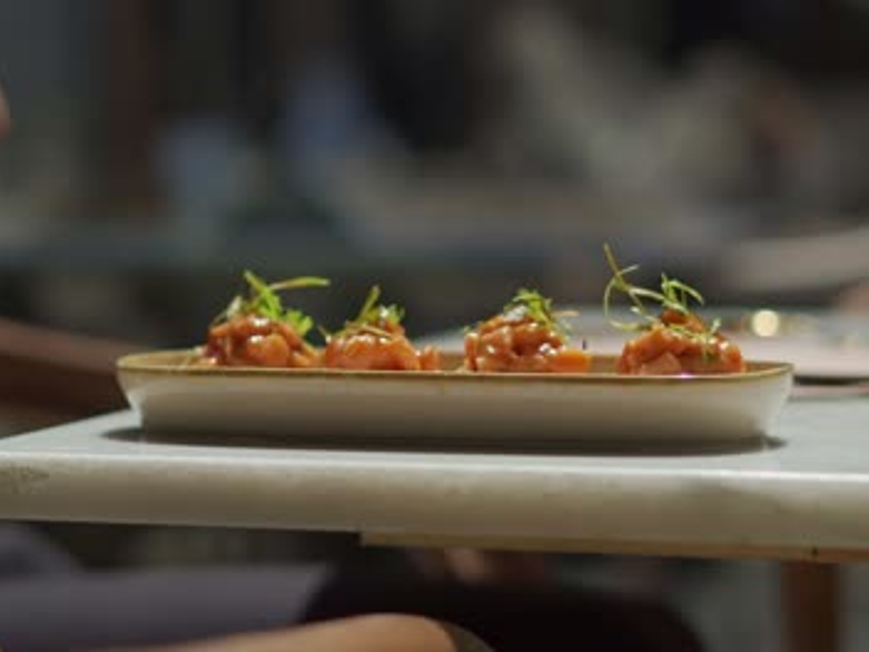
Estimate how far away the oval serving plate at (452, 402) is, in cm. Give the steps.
Opposite edges: (121, 389), (787, 398)
Real span ≈ 27.2 cm
Span in pixels = √((787 - 121)² + (398 - 389)²) = 666 px
Focal length ≈ 3420 px
Distance from the camera = focal length × real span / span in pixels = 3420 × 27.2 / 666 = 139.7 cm
